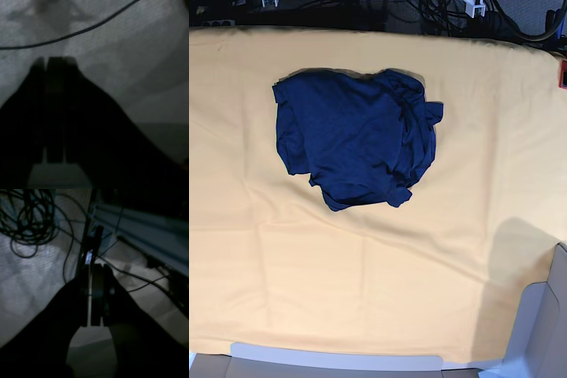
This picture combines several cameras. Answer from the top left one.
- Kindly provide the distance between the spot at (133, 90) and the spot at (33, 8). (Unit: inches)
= 12.3
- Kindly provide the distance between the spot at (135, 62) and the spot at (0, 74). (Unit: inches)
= 11.7
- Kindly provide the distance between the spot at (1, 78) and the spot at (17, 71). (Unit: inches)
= 1.6
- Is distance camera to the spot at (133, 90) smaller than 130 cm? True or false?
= true
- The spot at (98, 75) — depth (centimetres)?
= 57.1
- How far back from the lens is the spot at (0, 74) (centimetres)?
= 52.3
